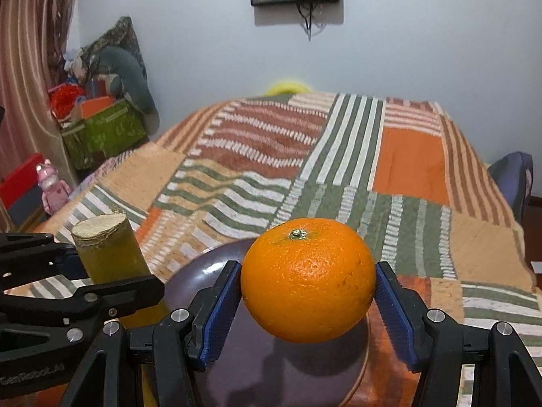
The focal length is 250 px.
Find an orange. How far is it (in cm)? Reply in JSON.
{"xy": [309, 272], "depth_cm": 9.4}
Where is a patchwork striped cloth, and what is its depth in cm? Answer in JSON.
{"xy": [390, 168], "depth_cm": 35.4}
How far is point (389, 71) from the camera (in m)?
0.991
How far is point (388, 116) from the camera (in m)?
0.459
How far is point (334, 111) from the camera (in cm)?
46.4
